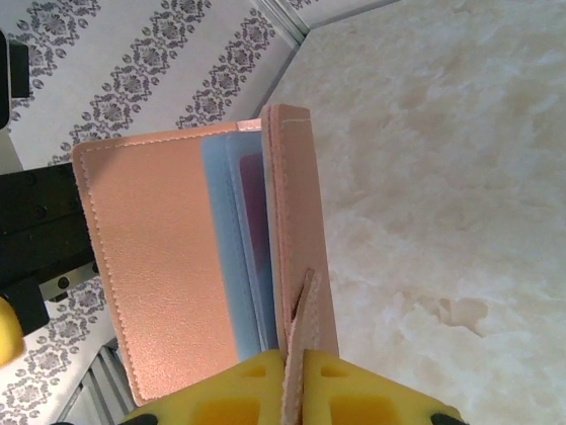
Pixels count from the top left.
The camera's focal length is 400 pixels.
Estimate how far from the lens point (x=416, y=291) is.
13.6 inches
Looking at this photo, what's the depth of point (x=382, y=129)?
19.3 inches
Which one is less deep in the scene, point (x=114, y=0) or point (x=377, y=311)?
point (x=377, y=311)
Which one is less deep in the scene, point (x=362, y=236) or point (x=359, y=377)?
point (x=359, y=377)
